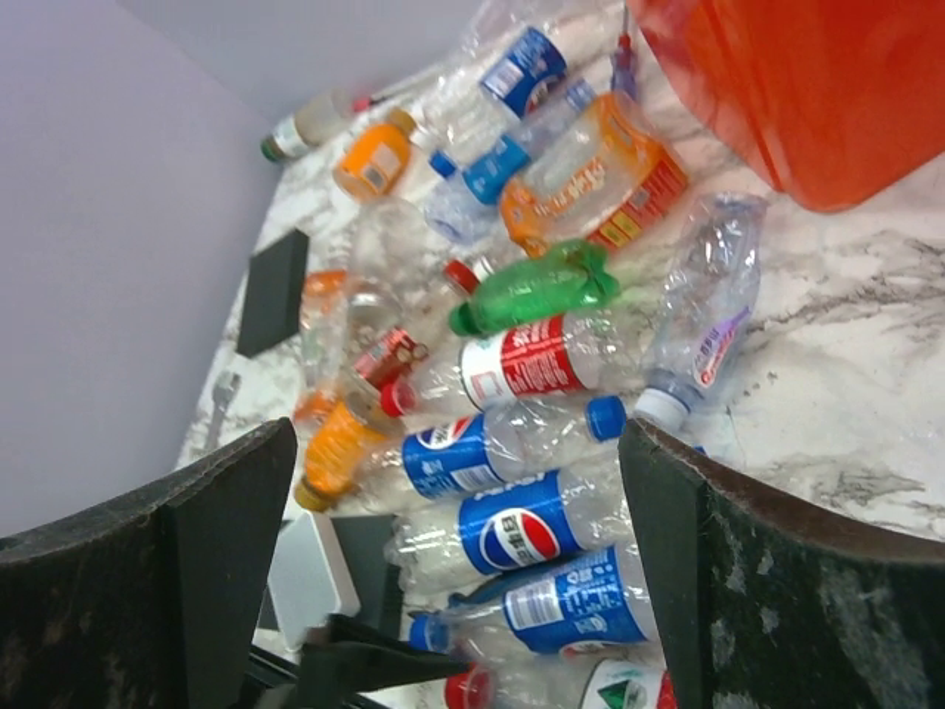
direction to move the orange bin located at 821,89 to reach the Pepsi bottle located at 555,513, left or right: left
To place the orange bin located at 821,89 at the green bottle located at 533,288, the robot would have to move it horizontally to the left in the image.
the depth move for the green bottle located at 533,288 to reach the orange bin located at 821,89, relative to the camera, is closer
